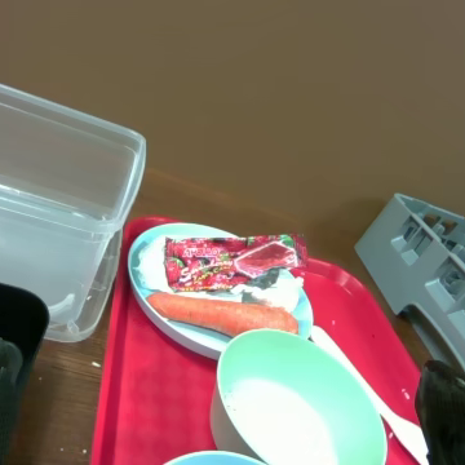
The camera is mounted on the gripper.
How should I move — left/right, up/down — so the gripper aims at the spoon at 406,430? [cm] The gripper is lined up with the spoon at 406,430 once it moves 15.6 cm to the right and 22.4 cm down.
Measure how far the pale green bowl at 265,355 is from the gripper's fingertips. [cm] The Euclidean distance from the gripper fingertips to the pale green bowl at 265,355 is 23.6 cm.
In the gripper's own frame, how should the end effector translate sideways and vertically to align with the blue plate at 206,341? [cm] The alignment correction needed for the blue plate at 206,341 in the gripper's own frame is 0.9 cm to the left and 16.0 cm down.
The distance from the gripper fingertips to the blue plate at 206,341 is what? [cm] The straight-line distance between the gripper tips and the blue plate at 206,341 is 25.7 cm.
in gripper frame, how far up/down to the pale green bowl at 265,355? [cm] The gripper's vertical error to the pale green bowl at 265,355, expressed in its own frame, is 15.2 cm down.
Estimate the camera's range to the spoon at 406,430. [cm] The distance from the camera to the spoon at 406,430 is 34.2 cm.
